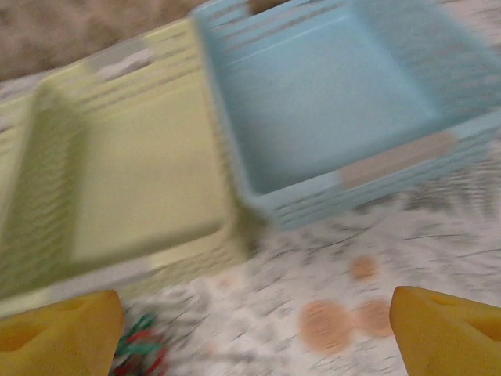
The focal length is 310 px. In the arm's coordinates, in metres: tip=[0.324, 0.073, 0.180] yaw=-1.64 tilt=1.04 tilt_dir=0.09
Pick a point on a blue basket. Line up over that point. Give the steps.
Blue basket: pixel (352, 101)
Where the gripper would land: (314, 353)
Offset right in the picture ≈ 0.073 m
Offset up in the picture ≈ 0.242 m
Picture right, in the arm's axes = (cos(yaw), sin(yaw)) = (cos(-1.64), sin(-1.64)) = (-0.069, -0.998)
Picture up, in the arm's axes = (-sin(yaw), cos(yaw)) = (0.998, -0.069)
Move = offset right × picture right + offset up × picture up = 0.073 × (-0.069, -0.998) + 0.242 × (0.998, -0.069) = (0.236, -0.090) m
Goal = tip + move = (0.324, 0.073) + (0.236, -0.090) = (0.560, -0.017) m
Distance to move = √(0.236² + (-0.090)²) = 0.253 m
Lined up already (within 0.02 m)? 0.253 ≥ 0.02, so no
